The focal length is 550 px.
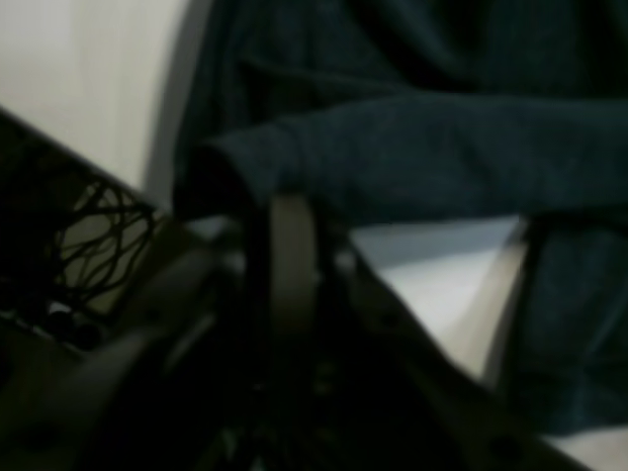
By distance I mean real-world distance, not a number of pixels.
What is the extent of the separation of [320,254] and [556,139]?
94 millimetres

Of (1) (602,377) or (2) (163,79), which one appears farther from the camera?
(1) (602,377)

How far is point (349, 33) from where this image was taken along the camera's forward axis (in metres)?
0.157

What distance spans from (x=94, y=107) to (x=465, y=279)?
11.9cm

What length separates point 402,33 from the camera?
6.36 inches

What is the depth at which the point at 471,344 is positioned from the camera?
175 mm

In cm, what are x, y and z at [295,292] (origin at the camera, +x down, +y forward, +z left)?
(1.0, 9.9, 0.3)

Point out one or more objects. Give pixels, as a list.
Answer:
- rolled hem [523, 153]

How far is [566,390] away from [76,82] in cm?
17.0

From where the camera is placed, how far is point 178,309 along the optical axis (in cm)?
8.4

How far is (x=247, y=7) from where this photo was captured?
15.2 cm

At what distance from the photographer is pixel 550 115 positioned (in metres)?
0.161

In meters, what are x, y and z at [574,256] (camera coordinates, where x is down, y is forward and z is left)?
(0.007, 0.182, -0.083)

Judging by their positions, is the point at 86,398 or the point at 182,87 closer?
the point at 86,398

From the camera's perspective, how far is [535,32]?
0.180 metres

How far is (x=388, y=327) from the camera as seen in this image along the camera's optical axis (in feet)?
0.268

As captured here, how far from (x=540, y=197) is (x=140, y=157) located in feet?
0.377

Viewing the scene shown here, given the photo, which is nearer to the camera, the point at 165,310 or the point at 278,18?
the point at 165,310
